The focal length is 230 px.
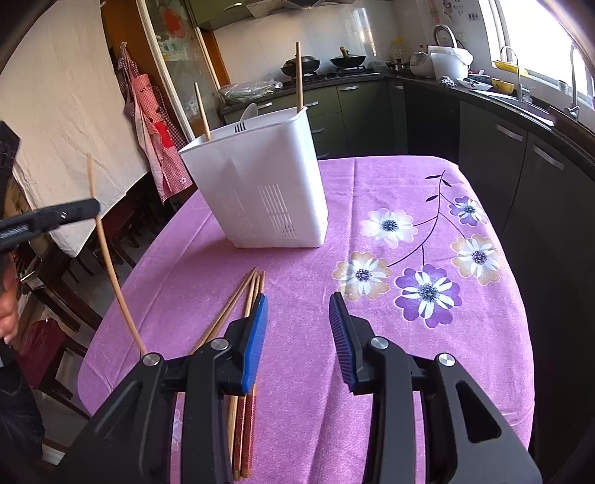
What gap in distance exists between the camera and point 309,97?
1.417 metres

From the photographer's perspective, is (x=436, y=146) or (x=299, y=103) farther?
(x=436, y=146)

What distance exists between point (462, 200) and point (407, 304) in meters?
0.200

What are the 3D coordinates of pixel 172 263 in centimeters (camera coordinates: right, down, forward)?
(-20.4, 2.9, 34.2)

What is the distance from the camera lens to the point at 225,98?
1.449 m

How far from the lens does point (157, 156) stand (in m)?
1.044

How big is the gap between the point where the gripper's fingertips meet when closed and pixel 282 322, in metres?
0.101

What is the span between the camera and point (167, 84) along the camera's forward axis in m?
0.834

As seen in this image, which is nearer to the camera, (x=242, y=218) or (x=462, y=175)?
(x=242, y=218)

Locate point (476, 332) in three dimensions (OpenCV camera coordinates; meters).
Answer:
(0.165, 0.079, 0.150)

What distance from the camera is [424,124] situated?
102.9 centimetres

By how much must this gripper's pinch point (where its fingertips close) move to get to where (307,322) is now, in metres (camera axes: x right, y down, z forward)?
(0.011, 0.038, 0.085)

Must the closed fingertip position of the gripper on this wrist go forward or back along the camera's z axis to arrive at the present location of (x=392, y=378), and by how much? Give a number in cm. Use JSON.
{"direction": "back", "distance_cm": 7.1}

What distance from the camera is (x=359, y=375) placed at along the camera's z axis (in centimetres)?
6.6

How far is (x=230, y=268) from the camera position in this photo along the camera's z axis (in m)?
0.298

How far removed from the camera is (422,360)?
0.070 metres

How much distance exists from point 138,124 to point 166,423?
139.6 centimetres

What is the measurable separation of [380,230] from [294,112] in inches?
6.84

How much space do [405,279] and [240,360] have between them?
7.72 inches

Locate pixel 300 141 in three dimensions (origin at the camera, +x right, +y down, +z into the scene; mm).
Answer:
(4, -93, 190)

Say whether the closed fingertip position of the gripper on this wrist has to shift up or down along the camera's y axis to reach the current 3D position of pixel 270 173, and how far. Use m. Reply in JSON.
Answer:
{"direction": "up", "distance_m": 0.106}

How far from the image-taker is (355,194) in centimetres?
34.3

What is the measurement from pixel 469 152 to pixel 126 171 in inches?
64.79

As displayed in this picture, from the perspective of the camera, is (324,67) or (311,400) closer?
(311,400)

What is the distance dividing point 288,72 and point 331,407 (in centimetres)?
200.6

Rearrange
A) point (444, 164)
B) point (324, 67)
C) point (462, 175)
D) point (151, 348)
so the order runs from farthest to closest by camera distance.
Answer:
point (324, 67) → point (444, 164) → point (462, 175) → point (151, 348)

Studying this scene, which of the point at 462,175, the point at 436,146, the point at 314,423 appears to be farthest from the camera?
the point at 436,146
